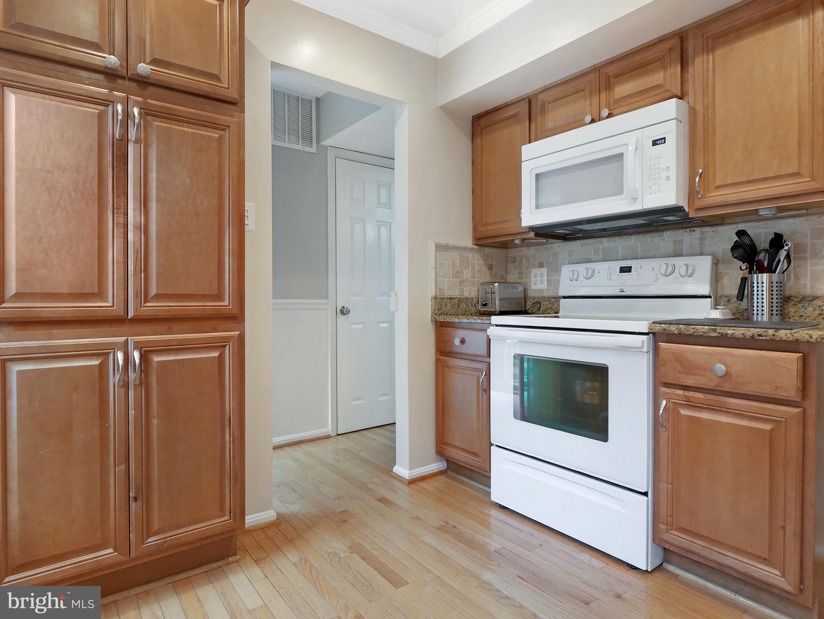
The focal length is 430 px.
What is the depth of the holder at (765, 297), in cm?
165.0
